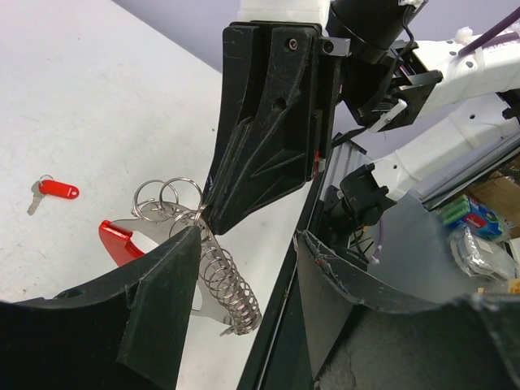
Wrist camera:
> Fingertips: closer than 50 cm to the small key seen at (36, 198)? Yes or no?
yes
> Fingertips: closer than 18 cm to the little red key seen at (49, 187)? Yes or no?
no
